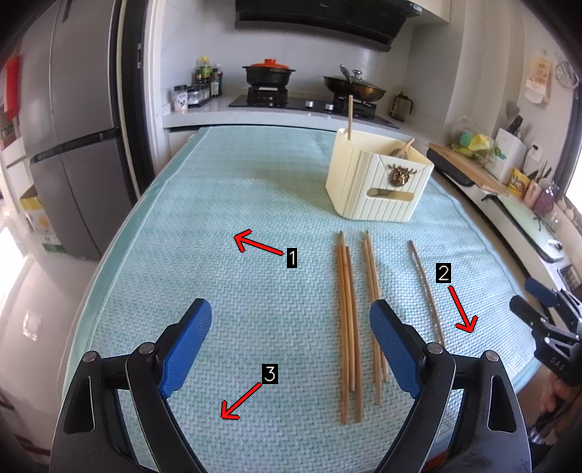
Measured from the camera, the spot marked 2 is 22.3 centimetres away.
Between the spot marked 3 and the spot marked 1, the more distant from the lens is the spot marked 1.
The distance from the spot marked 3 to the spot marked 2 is 32.7 centimetres.
